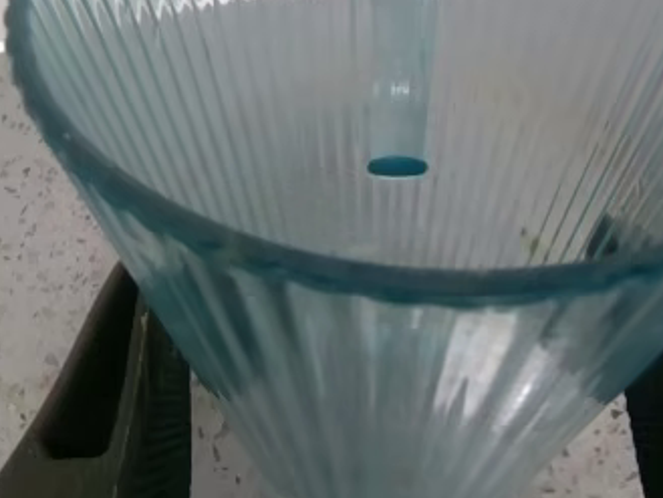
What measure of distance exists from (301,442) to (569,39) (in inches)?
3.19

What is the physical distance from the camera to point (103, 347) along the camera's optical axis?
91 millimetres

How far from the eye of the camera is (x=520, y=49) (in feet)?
0.389

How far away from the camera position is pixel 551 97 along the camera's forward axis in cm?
11.9

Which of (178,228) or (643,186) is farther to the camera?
(643,186)

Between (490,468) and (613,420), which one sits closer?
(490,468)

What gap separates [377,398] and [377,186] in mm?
90

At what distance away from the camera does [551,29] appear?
11.3 cm

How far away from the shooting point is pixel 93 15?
3.42 inches

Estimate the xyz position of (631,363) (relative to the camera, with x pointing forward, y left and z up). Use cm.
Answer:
(6.7, -3.1, -1.2)

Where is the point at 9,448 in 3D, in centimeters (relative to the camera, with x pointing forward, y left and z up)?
(18.4, 9.2, -5.7)

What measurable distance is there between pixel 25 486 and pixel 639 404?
0.087 meters

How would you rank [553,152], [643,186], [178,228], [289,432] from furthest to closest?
[553,152], [643,186], [289,432], [178,228]

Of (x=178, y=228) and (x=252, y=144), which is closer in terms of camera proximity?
(x=178, y=228)

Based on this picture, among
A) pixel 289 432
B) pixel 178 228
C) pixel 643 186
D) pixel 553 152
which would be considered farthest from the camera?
pixel 553 152

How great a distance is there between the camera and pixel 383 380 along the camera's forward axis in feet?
0.196

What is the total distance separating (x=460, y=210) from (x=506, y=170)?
1.6 cm

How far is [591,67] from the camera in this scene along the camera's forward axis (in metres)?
0.110

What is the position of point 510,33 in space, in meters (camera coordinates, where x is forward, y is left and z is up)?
(0.118, -0.033, 0.039)

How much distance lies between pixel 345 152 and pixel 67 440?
84 millimetres

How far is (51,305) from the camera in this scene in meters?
0.209

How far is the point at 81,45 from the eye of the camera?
84 millimetres

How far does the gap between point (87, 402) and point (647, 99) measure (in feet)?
0.308
